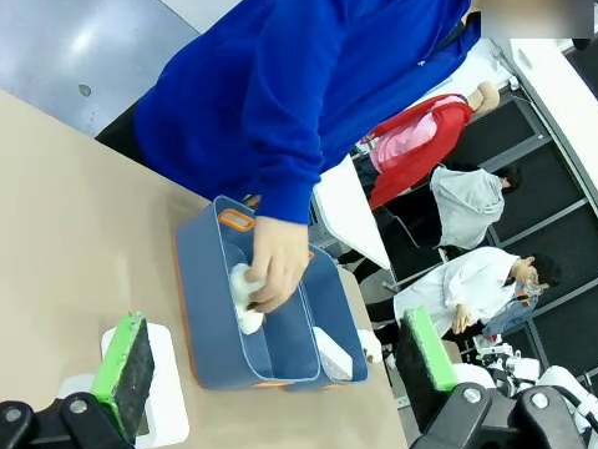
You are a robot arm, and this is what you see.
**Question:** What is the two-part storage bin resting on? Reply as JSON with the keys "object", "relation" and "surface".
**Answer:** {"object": "storage bin", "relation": "on", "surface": "table"}

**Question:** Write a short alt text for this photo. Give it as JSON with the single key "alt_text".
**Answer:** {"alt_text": "A person reaches into a divided bin on a table, seen from above a robot gripper, with other people in the background."}

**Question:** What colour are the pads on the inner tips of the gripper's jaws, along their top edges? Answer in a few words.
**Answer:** Bright green

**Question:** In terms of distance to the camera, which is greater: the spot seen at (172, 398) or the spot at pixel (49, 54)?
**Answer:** spot at pixel (49, 54)

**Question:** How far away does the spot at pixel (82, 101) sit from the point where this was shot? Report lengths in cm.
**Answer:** 175.4

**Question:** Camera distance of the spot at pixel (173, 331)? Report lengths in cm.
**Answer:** 58.5

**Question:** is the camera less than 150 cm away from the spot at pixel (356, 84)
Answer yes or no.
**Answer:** Yes

